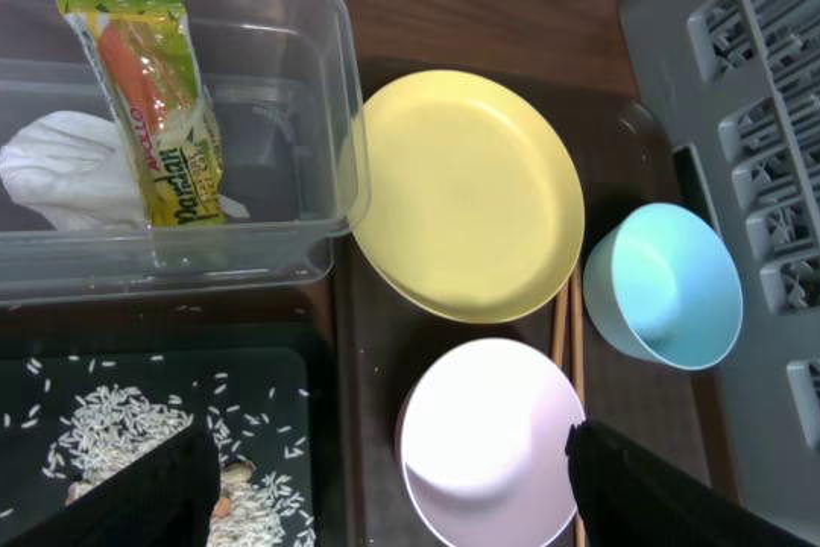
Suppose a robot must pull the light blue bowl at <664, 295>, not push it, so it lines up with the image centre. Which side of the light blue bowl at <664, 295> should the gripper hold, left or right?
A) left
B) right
A
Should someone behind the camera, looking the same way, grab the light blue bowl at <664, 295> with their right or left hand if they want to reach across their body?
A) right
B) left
B
